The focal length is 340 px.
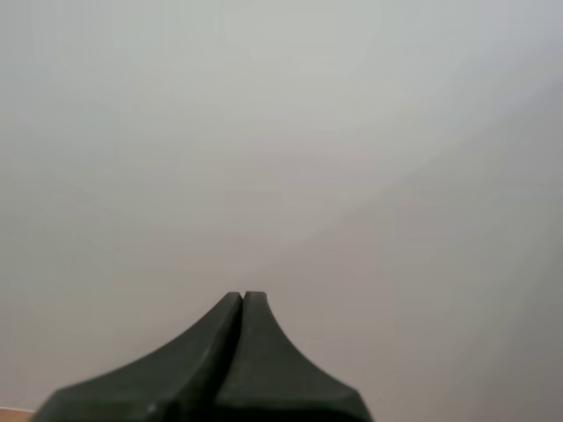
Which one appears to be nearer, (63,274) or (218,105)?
(218,105)

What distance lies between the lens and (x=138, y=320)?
0.49m

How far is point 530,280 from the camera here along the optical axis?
0.45m

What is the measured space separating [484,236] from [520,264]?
0.202 ft

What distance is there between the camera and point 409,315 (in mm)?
469

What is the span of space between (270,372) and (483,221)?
0.47 metres

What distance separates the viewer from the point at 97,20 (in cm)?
43.5

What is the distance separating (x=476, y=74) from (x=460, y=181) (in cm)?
13.7

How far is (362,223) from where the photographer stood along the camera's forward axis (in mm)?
459

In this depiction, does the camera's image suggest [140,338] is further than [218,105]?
Yes

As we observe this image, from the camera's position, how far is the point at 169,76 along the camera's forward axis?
1.435ft

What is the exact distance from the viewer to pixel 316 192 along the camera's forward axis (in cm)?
45.6

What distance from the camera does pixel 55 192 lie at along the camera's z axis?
469 millimetres

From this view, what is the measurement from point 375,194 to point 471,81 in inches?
7.37

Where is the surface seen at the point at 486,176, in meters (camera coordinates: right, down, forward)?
(0.265, -0.050, 0.443)

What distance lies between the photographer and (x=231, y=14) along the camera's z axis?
1.423 ft

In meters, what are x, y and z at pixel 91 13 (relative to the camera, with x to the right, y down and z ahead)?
(-0.248, -0.259, 0.435)

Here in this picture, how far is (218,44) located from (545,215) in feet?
1.58

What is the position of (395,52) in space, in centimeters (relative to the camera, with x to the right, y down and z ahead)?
(14.2, -20.7, 43.1)

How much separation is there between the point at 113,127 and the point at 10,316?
330 millimetres
